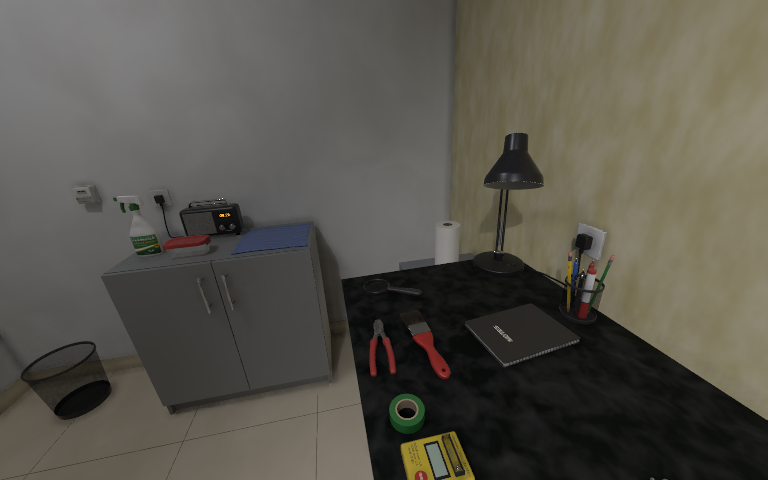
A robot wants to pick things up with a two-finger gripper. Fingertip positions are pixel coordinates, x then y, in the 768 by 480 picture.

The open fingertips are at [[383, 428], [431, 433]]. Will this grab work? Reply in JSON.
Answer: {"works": false, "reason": "slips"}

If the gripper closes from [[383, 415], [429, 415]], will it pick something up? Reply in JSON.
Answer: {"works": true}

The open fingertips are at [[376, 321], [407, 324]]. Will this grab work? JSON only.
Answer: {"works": false, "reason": "slips"}

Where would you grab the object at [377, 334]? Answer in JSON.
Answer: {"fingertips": [[366, 348], [394, 344]]}

